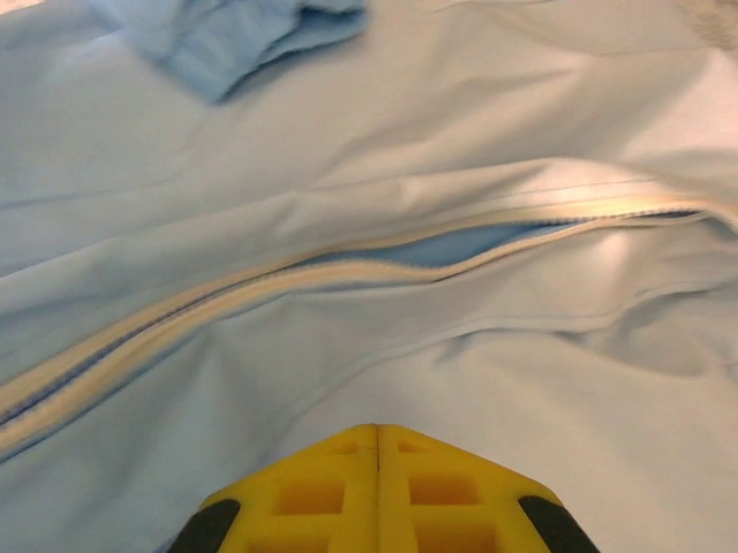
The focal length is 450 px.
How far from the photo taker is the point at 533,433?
190mm

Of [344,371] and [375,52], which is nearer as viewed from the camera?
[344,371]

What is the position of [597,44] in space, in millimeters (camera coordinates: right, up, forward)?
(128, 132, 254)

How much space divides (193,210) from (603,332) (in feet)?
0.641

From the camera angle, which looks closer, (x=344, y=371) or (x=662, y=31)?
(x=344, y=371)

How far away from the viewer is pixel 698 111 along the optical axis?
9.57 inches

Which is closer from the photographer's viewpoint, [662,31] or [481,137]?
[481,137]

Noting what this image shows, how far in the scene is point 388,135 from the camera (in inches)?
8.64

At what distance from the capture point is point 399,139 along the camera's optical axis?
218 millimetres

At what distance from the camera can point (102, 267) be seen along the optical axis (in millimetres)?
180

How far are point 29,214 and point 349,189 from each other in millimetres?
140

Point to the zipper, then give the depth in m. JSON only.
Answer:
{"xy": [347, 271], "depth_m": 0.194}

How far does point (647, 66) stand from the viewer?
0.250 metres

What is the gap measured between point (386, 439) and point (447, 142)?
0.170m

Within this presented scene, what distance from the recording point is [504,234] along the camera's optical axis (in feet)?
0.693

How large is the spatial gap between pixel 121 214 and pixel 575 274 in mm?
208

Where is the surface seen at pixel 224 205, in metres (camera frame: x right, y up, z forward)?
(-0.066, 0.032, 0.201)

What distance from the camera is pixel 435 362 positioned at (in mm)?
196
